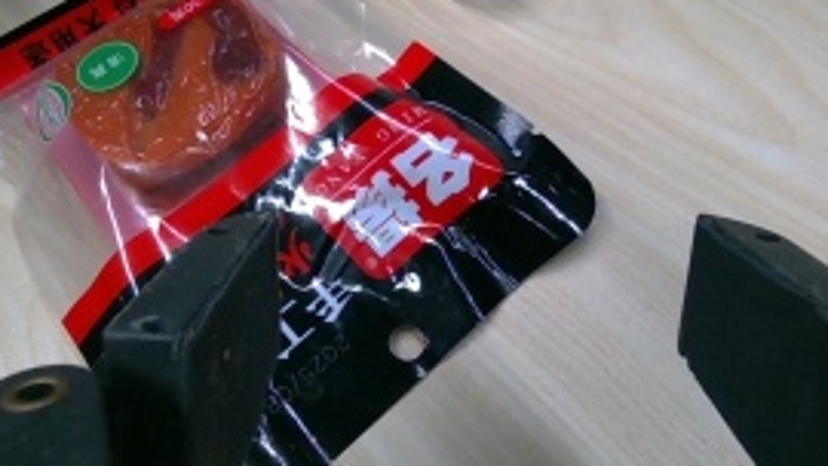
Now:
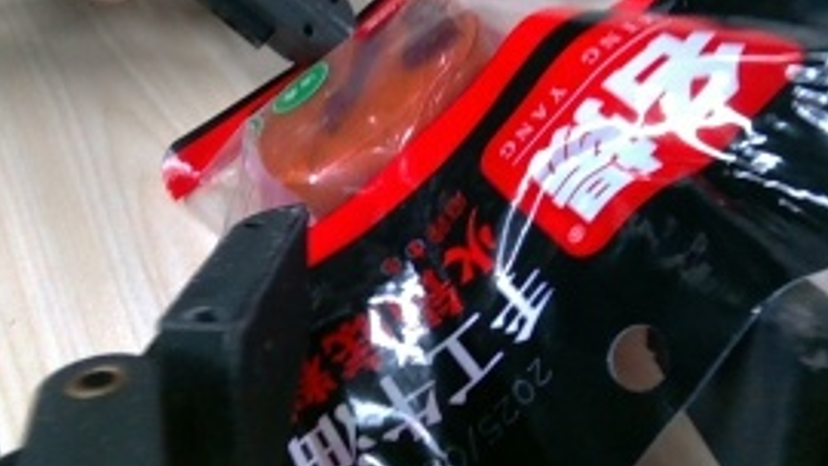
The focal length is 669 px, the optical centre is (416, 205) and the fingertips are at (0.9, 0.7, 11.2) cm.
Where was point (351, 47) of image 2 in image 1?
[150, 28]
